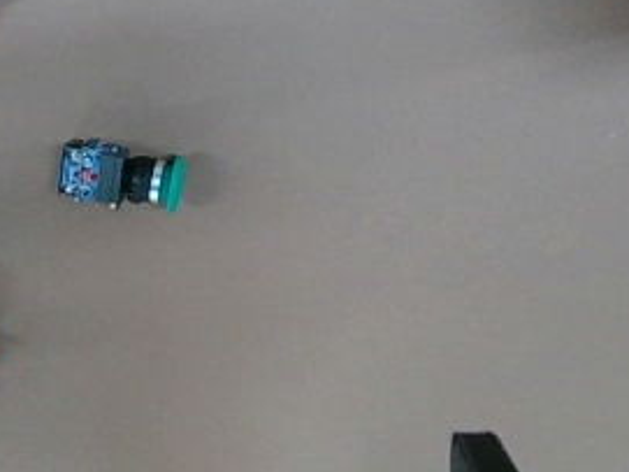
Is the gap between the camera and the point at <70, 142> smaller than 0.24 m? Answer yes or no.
no
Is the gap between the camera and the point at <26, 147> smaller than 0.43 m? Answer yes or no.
no
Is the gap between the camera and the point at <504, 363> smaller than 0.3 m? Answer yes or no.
no
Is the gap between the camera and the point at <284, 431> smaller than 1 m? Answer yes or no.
yes
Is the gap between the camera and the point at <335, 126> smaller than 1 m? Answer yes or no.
yes
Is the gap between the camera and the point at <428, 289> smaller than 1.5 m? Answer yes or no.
yes
